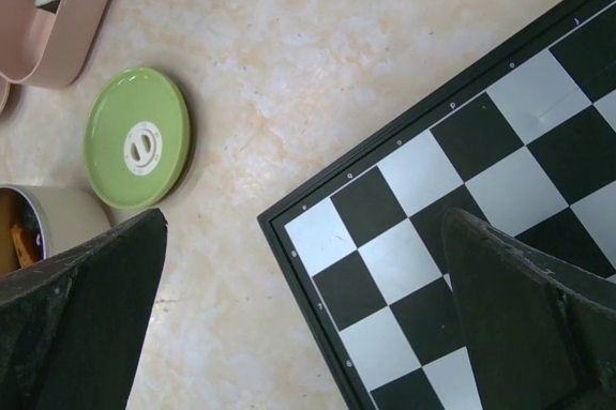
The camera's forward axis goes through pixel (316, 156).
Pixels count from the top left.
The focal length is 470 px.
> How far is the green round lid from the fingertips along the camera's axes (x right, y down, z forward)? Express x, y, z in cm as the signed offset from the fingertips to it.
[-14.1, -4.4, 22.6]
